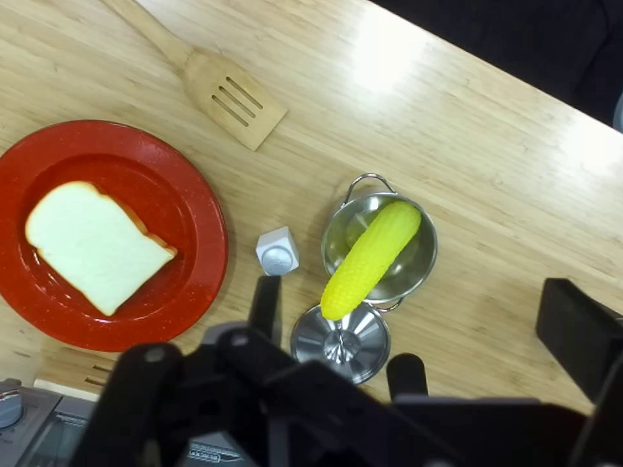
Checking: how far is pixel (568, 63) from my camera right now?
121.0 cm.
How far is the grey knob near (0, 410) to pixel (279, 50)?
42.9 cm.
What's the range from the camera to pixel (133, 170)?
49.6 cm.
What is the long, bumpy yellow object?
A toy corn cob
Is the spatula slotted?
Yes, it has slots.
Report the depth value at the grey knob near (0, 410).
44.9 cm.
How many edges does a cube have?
12 edges
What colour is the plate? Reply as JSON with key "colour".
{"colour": "red"}
